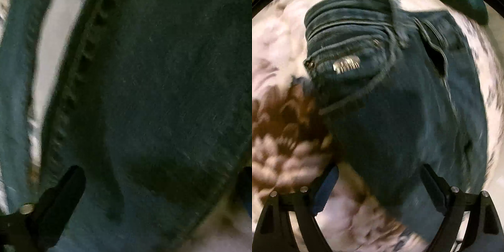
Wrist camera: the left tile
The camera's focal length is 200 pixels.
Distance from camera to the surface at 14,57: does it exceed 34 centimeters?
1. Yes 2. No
2.

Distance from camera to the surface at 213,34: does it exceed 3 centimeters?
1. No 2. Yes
2.

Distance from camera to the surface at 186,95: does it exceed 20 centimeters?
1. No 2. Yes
1.

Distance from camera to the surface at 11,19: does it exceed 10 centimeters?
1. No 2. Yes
2.

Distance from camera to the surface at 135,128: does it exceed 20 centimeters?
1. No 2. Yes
1.

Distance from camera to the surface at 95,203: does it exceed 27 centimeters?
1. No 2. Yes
1.

